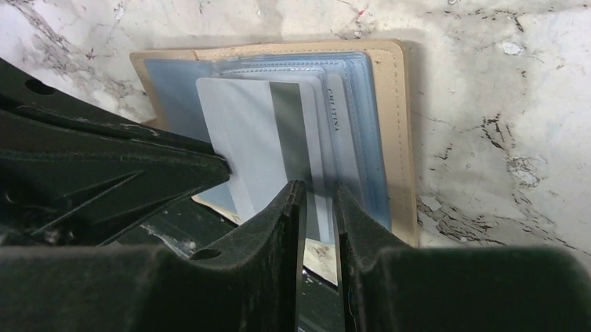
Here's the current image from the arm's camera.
Measure the gap from the fingertips to the card holder seen at (397,128). Answer in a sentence.
Answer:
That's about 4.5 cm.
